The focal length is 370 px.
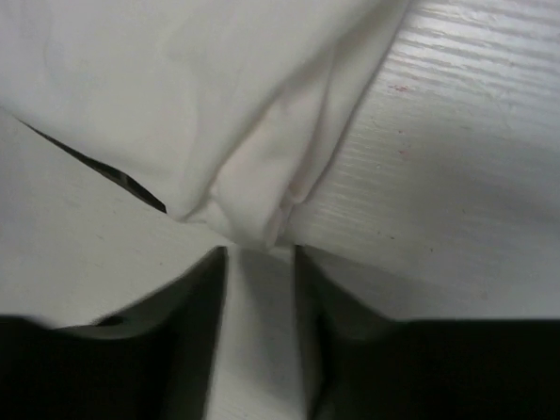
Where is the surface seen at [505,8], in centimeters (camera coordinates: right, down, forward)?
(6.5, -5.8, 10.7)

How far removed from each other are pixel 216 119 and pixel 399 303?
94 mm

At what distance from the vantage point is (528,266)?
120 millimetres

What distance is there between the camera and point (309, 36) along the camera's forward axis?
105 mm

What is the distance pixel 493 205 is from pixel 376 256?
1.68 inches

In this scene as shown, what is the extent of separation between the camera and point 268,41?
0.355ft

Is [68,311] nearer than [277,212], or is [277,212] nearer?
[277,212]

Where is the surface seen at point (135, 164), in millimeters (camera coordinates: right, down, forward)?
(-58, -18, 146)

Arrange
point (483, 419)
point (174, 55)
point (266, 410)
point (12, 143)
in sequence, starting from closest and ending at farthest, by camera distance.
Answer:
1. point (483, 419)
2. point (174, 55)
3. point (266, 410)
4. point (12, 143)

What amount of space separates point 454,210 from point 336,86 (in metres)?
0.058

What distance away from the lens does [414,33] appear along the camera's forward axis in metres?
0.117

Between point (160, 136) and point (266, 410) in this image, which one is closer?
point (160, 136)

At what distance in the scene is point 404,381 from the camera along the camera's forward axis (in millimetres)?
32

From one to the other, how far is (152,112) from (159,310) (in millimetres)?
81

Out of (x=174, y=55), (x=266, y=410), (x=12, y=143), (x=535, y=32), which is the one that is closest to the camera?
(x=535, y=32)

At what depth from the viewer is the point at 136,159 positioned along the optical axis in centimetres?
14.4

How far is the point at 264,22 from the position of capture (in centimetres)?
10.9

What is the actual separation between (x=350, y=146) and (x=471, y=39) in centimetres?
4.8

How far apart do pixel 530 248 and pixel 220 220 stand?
0.105 m

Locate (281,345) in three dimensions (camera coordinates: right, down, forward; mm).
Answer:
(1, 60, 162)

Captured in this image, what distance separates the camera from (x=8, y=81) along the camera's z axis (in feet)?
0.521

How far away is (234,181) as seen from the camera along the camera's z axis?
0.127 m

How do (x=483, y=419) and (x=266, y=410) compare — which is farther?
(x=266, y=410)
